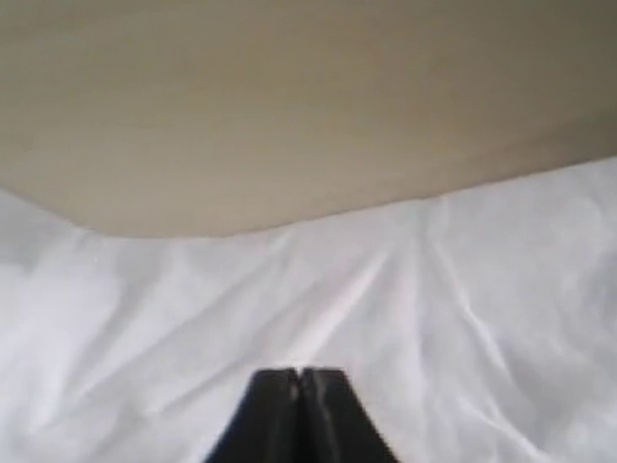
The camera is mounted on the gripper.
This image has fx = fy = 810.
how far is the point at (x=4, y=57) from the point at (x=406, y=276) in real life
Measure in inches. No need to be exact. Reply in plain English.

Straight-line distance, the point at (x=406, y=276) to the point at (x=4, y=57): 7 in.

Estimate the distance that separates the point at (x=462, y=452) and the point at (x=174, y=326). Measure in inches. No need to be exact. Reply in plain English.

The point at (x=174, y=326) lies at a distance from the point at (x=462, y=452) of about 4 in.

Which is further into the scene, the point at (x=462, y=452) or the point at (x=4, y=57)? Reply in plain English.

Comparing the point at (x=462, y=452) with the point at (x=4, y=57), the object at greater depth is the point at (x=4, y=57).

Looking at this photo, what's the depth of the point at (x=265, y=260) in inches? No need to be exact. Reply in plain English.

From the viewpoint of this photo, the point at (x=265, y=260) is 12 in away.

